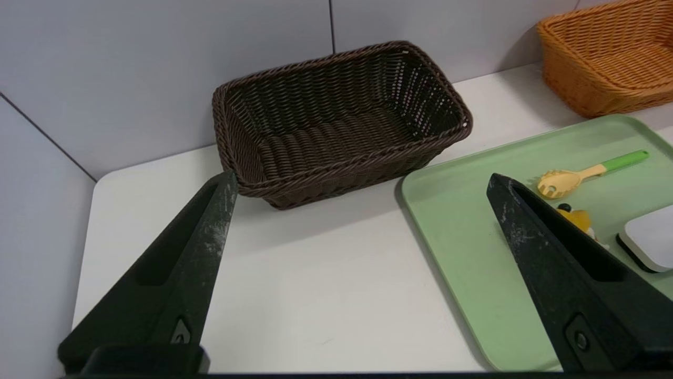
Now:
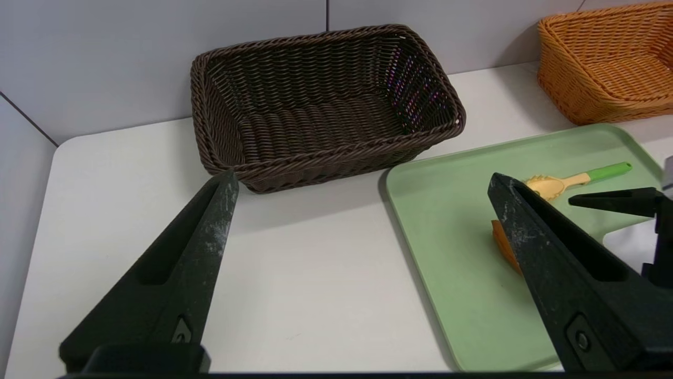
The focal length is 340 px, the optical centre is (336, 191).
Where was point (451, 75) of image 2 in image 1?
[457, 82]
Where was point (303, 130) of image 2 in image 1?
[319, 147]
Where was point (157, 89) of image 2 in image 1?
[182, 121]
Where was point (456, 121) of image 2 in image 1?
[464, 124]
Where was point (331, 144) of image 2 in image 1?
[346, 157]
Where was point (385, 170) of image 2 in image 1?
[400, 178]
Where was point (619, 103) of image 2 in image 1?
[626, 92]
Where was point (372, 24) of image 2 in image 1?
[375, 43]
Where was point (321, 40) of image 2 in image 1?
[329, 62]
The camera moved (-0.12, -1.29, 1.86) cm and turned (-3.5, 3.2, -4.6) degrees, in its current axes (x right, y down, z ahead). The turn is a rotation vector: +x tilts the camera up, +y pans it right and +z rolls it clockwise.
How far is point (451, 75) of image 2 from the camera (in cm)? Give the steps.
Same point in image 1: (457, 82)
Lens distortion: small
Corrected for the turn = (457, 82) rotated by (3.5, -3.2, 4.6) degrees = (447, 70)
Parallax in y = 70 − 75 = -5 px, too small to triangulate
Estimated depth ≈ 57.3 cm
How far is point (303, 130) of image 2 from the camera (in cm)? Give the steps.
Same point in image 1: (319, 147)
Lens distortion: small
Corrected for the turn = (319, 147) rotated by (3.5, -3.2, 4.6) degrees = (304, 123)
Parallax in y = 123 − 130 = -7 px, too small to triangulate
Estimated depth ≈ 48.3 cm
